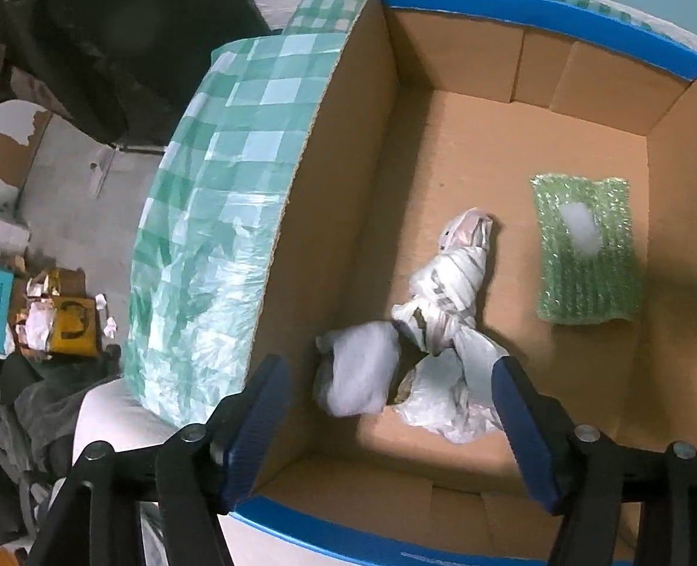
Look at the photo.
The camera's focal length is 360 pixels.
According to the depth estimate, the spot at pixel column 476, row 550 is 13.3 centimetres from the camera.
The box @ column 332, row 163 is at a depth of 18.3 centimetres.
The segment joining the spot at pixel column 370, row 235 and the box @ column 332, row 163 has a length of 7.9 centimetres.
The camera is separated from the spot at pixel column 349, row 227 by 22.6 centimetres.
